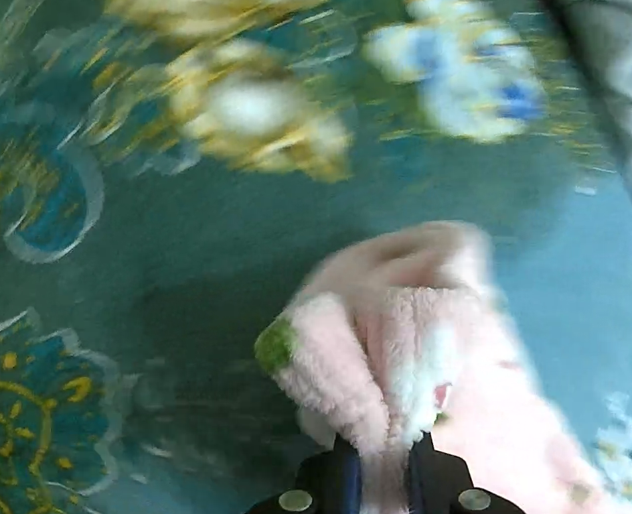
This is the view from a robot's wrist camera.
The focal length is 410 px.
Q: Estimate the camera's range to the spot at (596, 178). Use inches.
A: 13.1 inches
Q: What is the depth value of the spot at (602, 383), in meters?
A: 0.267 meters
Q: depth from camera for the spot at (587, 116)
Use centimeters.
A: 36.1 centimeters
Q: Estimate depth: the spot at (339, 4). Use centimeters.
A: 26.4 centimeters
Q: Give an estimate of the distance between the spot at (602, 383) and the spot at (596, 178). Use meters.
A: 0.202 meters
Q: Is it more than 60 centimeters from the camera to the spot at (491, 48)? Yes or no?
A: no
